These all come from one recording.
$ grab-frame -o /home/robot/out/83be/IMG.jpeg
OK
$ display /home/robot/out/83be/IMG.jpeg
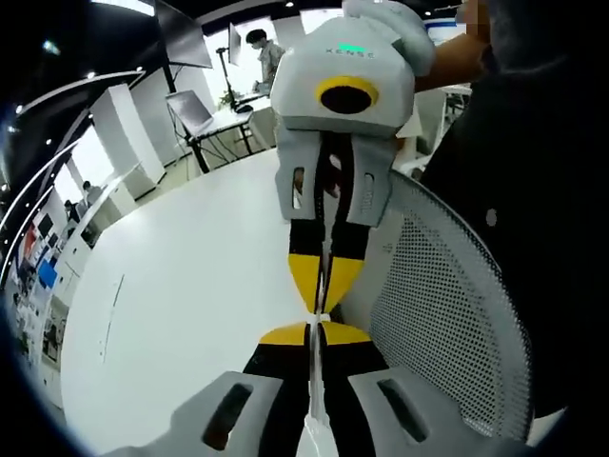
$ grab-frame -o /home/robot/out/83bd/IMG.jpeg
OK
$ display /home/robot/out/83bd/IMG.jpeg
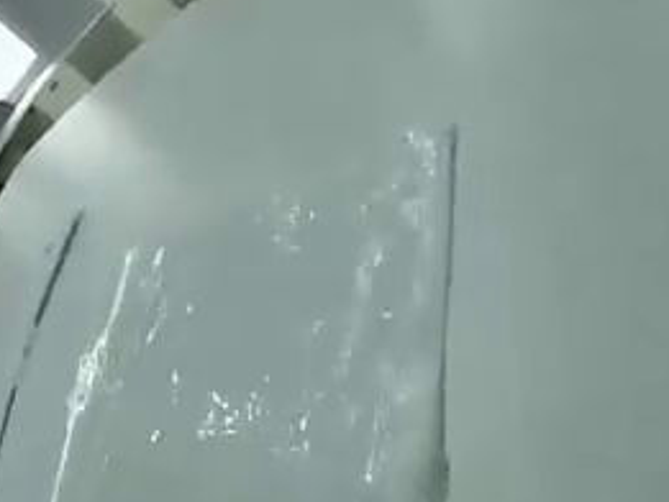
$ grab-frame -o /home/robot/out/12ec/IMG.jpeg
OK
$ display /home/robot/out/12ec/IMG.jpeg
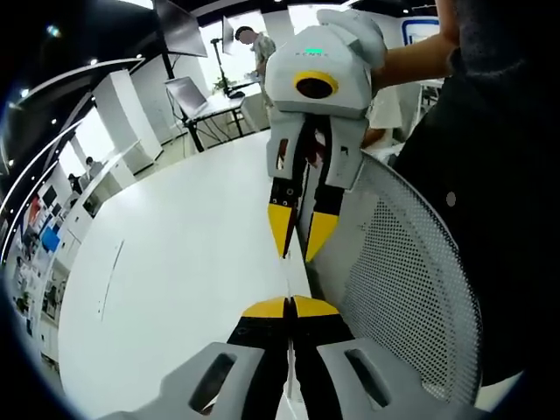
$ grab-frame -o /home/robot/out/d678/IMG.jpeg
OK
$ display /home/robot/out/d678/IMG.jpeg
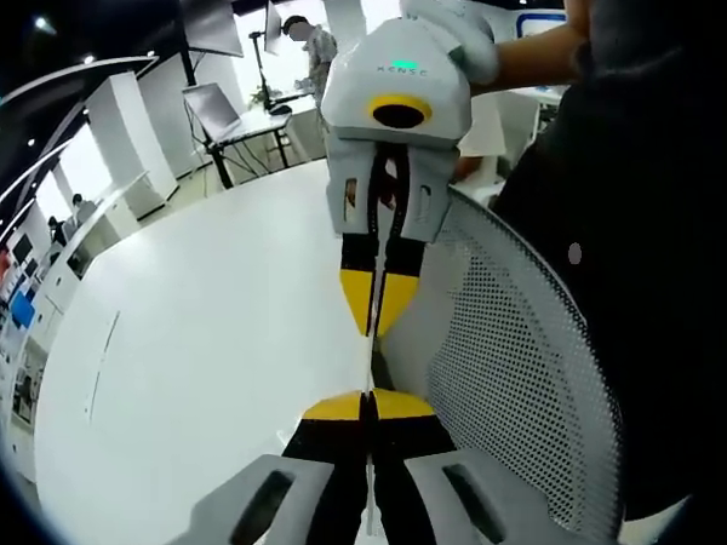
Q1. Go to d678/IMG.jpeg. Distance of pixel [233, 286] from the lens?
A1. 40.0 cm

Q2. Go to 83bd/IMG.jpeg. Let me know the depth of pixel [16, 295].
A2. 48.0 cm

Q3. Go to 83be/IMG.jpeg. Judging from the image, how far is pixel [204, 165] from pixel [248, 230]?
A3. 72.7 cm

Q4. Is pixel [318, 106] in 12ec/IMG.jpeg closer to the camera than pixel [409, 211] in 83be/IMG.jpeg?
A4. yes

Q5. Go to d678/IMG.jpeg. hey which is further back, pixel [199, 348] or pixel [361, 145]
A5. pixel [199, 348]

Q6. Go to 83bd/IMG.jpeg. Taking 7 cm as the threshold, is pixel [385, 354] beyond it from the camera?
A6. yes

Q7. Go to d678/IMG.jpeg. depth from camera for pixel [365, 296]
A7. 16.4 cm

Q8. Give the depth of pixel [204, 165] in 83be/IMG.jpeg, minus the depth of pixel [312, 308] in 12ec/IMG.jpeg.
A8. 81.9 cm

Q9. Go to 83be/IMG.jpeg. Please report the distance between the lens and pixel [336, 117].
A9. 9.4 cm

